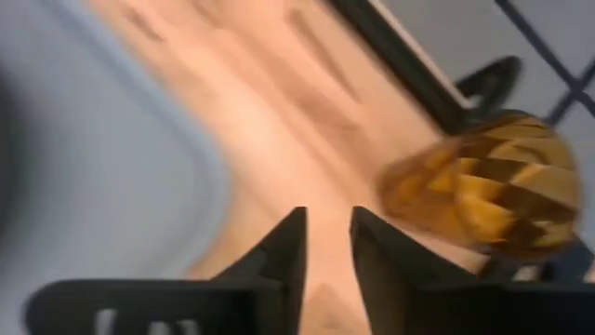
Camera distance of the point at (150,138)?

9.1 in

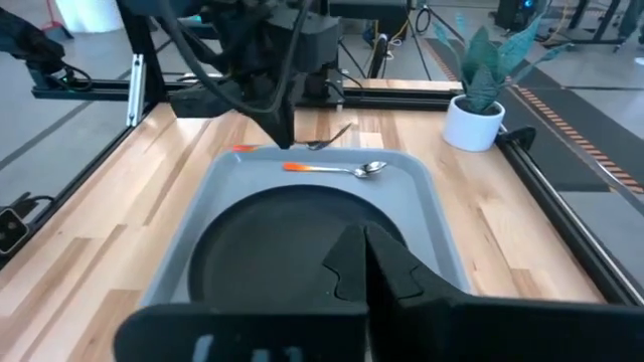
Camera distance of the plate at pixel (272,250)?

16.0 in

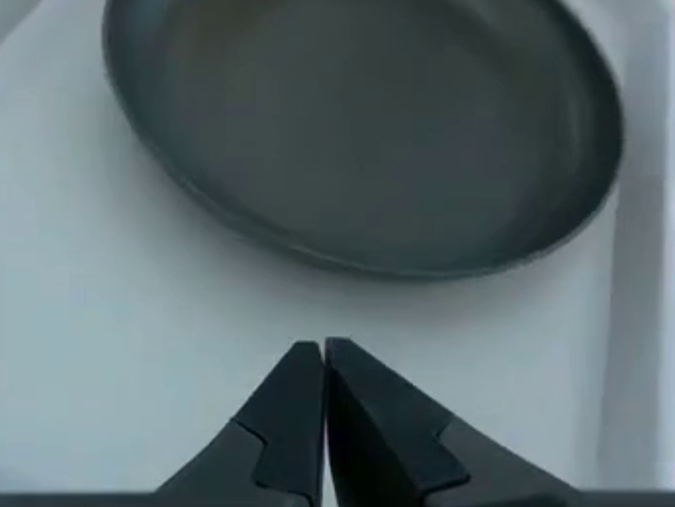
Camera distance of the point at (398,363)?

10.5 in

